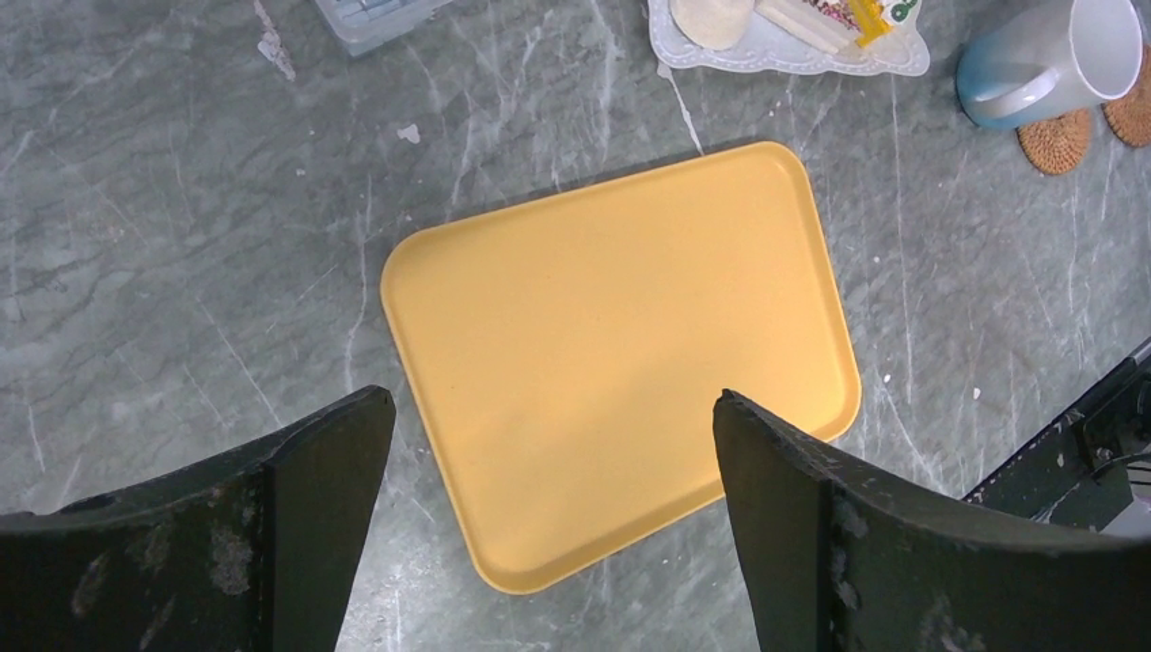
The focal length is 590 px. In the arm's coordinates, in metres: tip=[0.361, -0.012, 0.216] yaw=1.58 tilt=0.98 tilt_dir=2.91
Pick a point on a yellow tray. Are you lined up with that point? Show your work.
Yellow tray: pixel (629, 295)
Going straight down, the gripper lands at: (443, 374)
Offset right in the image ≈ 0.117 m
Offset up in the image ≈ 0.052 m
Image right, in the arm's axes = (cos(yaw), sin(yaw)) = (cos(1.58), sin(1.58)) = (-0.009, 1.000)
Image up, in the arm's axes = (-sin(yaw), cos(yaw)) = (-1.000, -0.009)
Move = offset right * image right + offset up * image up = 0.117 * (-0.009, 1.000) + 0.052 * (-1.000, -0.009) = (-0.053, 0.117) m
Target = tip + move = (0.361, -0.012) + (-0.053, 0.117) = (0.308, 0.105) m
Distance to move = sqrt((-0.053)^2 + 0.117^2) = 0.128 m
Lined up (within 0.02 m)? 0.128 >= 0.02, so no
